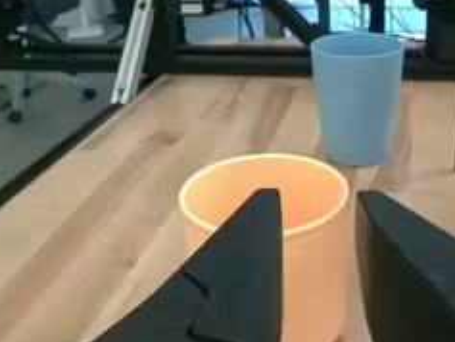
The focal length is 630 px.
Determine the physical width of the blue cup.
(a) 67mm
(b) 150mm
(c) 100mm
(a)
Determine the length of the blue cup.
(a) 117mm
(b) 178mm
(a)
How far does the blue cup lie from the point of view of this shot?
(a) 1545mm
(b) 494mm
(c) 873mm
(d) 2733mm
(b)
